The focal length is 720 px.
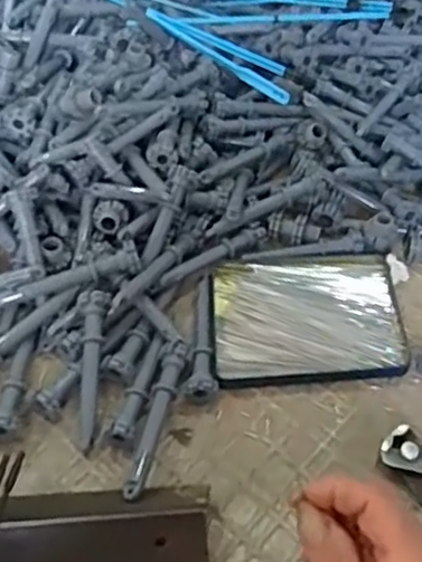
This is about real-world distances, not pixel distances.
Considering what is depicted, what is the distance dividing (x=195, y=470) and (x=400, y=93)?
1.126 feet

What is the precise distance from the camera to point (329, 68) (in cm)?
59.0

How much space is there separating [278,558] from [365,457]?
78 millimetres

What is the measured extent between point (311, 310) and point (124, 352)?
5.17 inches

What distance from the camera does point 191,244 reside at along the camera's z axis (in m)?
0.524

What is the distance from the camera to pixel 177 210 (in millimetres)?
515

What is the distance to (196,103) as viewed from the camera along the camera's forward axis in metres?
0.572

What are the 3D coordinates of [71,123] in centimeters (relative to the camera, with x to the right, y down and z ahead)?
(-10.4, -11.9, 54.5)

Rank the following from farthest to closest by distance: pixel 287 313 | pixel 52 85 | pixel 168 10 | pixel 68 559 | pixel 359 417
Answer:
pixel 168 10 > pixel 52 85 > pixel 287 313 > pixel 359 417 > pixel 68 559

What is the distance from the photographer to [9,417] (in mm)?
450

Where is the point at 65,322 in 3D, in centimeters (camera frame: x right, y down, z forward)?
(-9.1, 2.4, 48.4)

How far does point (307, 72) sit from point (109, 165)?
18.5 centimetres

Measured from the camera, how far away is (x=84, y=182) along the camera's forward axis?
1.746 feet

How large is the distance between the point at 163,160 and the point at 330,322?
6.63 inches

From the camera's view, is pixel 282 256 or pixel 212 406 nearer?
pixel 212 406

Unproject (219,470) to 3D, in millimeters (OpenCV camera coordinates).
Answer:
(7, 109, 440)

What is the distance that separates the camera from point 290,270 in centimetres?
52.7

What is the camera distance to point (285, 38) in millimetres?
610

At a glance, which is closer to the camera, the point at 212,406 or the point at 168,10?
the point at 212,406

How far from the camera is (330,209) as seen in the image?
0.540 meters

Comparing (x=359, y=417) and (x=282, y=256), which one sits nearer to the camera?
(x=359, y=417)

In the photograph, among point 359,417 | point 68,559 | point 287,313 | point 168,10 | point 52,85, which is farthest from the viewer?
point 168,10

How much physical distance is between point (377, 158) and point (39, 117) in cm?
26.5
